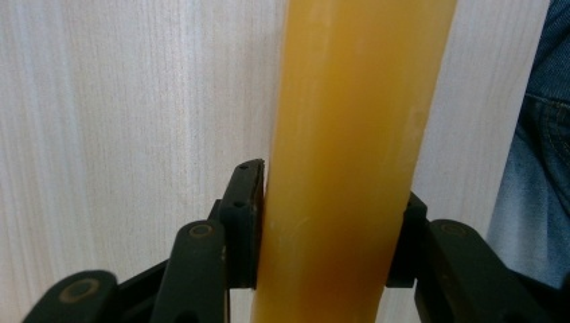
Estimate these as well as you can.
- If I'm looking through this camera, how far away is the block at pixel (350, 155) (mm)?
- about 61 millimetres
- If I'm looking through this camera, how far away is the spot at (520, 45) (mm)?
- about 123 millimetres
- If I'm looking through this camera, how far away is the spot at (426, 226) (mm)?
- about 72 millimetres
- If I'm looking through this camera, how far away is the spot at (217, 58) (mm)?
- about 120 millimetres
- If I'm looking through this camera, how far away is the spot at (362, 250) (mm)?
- about 68 millimetres
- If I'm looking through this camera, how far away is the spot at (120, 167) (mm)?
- about 130 millimetres
